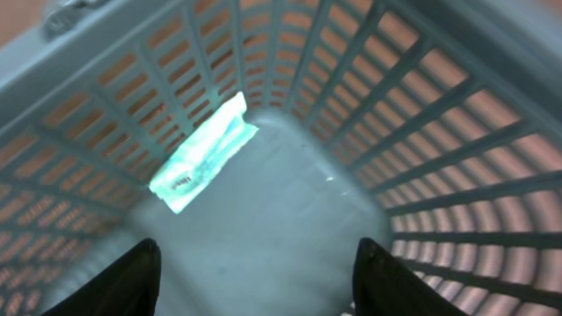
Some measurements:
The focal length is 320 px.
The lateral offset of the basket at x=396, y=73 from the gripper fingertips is 9.8 cm to the right.
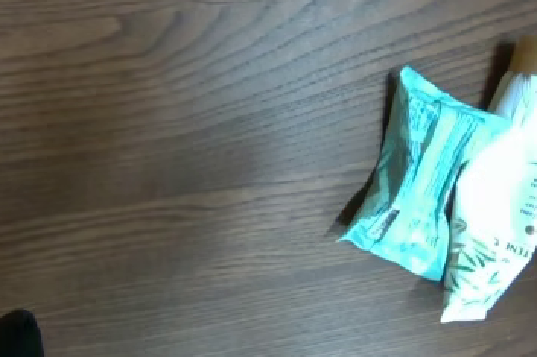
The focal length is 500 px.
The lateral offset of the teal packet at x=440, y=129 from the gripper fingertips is 9.7 cm to the right.
